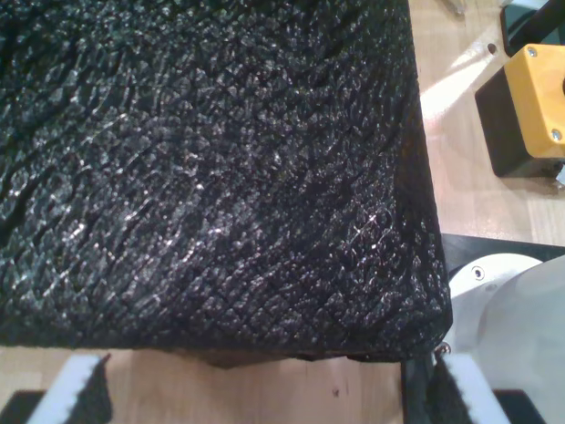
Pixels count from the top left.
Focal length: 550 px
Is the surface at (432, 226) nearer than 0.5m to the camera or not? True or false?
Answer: True.
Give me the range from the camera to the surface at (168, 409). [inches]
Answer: Roughly 11.3in from the viewpoint.
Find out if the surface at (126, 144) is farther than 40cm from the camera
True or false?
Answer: False.
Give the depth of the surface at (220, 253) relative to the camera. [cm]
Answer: The camera is 21.7cm from the surface at (220, 253).
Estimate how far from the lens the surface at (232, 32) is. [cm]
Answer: I'd say 25.9cm.
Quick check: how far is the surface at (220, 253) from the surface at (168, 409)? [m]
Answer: ~0.116m
